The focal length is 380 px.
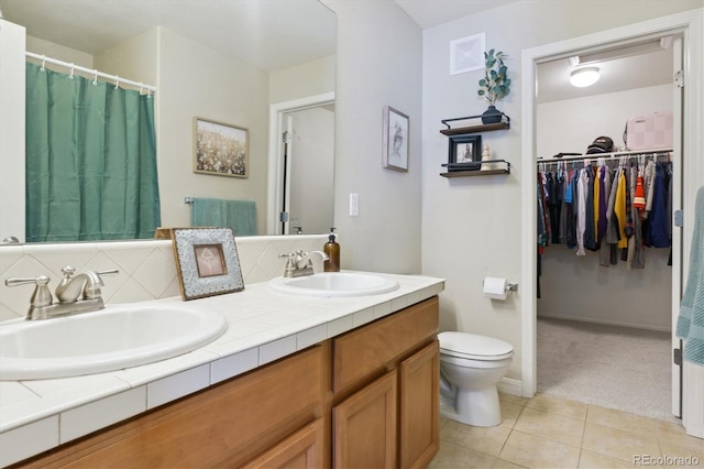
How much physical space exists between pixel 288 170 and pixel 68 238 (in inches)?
35.6

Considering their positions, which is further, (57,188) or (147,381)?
(57,188)

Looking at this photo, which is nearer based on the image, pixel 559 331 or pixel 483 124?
pixel 483 124

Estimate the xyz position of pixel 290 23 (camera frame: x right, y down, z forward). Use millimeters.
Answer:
(-281, -970, 1745)

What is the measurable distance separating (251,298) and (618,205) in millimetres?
3589

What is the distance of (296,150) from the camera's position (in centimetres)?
179

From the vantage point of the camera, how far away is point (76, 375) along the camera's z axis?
1.93 ft

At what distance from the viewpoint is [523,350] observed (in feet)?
7.79

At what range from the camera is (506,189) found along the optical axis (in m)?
2.44

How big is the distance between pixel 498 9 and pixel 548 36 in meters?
0.38

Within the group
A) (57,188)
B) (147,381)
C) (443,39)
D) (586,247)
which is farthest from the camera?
(586,247)

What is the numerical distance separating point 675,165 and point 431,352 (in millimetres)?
1710

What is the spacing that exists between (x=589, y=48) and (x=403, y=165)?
4.12 ft

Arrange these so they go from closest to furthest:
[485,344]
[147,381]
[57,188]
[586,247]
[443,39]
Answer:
[147,381], [57,188], [485,344], [443,39], [586,247]

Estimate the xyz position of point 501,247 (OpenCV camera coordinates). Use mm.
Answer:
(968, 82, 2461)

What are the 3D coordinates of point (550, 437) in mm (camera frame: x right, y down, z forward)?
(1003, 1025, 1915)

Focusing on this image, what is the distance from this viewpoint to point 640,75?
366 centimetres

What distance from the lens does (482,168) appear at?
243 centimetres

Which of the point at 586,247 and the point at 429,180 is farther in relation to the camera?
the point at 586,247

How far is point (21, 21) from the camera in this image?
0.99m

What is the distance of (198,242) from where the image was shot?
4.18ft

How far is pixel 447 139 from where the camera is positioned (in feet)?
8.71

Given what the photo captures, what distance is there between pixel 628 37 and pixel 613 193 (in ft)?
5.87
